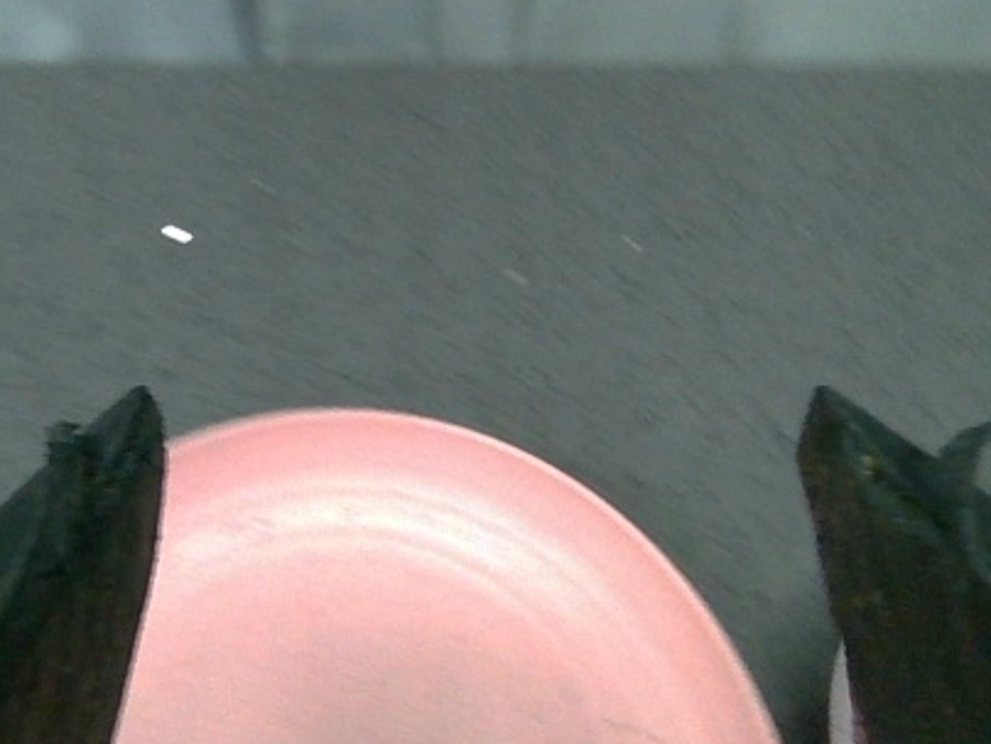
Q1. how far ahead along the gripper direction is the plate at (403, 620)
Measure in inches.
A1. 4.4 in

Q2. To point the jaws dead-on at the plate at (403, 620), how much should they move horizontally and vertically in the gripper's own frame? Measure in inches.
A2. left: 0.1 in, down: 6.7 in

